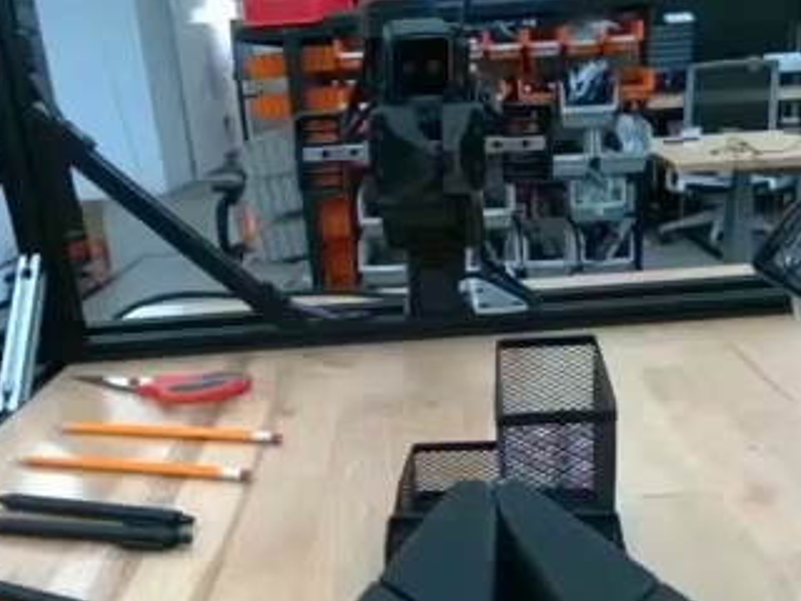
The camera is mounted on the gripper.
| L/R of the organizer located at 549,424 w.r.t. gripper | right |
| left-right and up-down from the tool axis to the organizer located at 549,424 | right by 5.1 centimeters; down by 9.2 centimeters |
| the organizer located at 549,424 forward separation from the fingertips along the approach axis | 23.4 centimeters |
